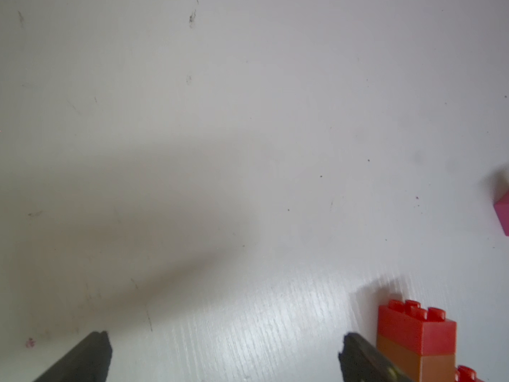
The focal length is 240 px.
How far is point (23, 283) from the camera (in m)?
0.121
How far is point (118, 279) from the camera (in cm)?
13.3
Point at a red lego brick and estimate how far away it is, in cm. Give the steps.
Position in the image: (413, 327)
Opposite edges: (410, 350), (423, 309)
Size in pixels = sqrt((423 - 410)^2 + (350 - 309)^2) = 43 px
Real size ≈ 2.6 cm
Distance from the camera = focal length * real size / size in pixels = 240 * 2.6 / 43 = 14.5 cm
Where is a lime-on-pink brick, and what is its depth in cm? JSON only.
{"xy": [508, 213], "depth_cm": 21.0}
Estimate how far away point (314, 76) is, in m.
0.171
